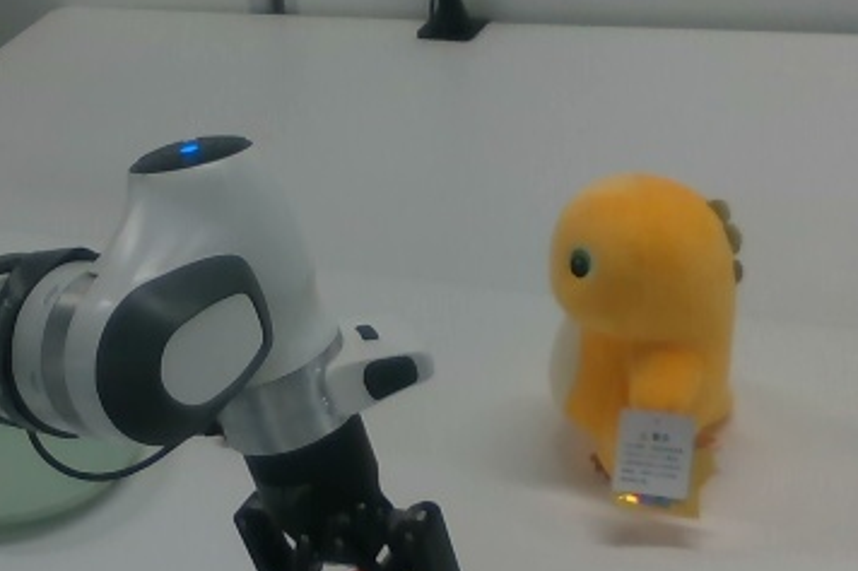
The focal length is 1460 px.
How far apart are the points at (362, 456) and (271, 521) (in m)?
0.10
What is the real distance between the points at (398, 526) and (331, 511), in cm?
4.4
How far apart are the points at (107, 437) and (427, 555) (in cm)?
21.7
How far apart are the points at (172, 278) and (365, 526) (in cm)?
22.2
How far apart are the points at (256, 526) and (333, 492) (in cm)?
9.6
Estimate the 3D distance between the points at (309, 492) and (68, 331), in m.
0.19
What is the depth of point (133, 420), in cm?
73.4
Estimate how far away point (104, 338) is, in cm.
72.3
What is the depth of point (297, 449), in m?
0.86
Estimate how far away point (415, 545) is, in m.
0.86
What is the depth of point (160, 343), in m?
0.72
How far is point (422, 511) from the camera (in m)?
0.86
